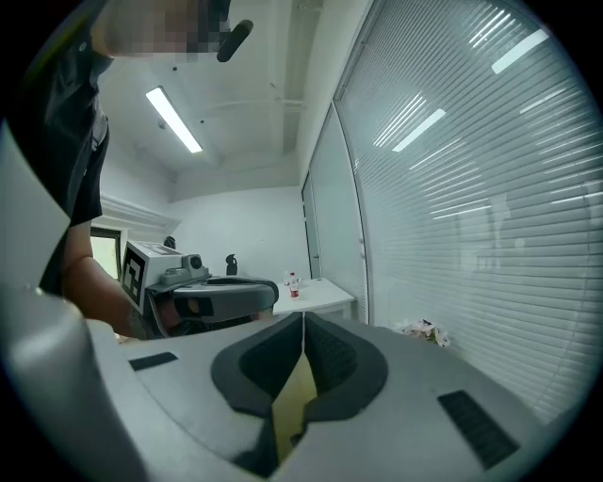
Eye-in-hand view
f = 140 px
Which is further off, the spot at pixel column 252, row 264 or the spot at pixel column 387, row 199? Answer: The spot at pixel column 252, row 264
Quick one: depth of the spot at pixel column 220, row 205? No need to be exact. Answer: 2.7 m
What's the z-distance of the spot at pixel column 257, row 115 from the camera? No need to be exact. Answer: 1.9 m
